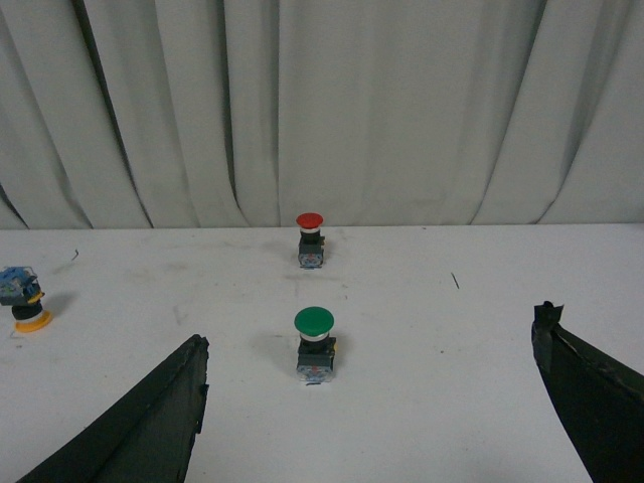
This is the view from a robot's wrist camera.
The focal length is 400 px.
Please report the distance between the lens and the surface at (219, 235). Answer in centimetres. 68.5
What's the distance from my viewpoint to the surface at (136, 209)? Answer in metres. 0.683
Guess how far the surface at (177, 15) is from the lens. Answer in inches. 19.5
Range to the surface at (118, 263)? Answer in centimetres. 61.4
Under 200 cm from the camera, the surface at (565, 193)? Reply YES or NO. YES
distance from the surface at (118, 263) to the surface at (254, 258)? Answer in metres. 0.209
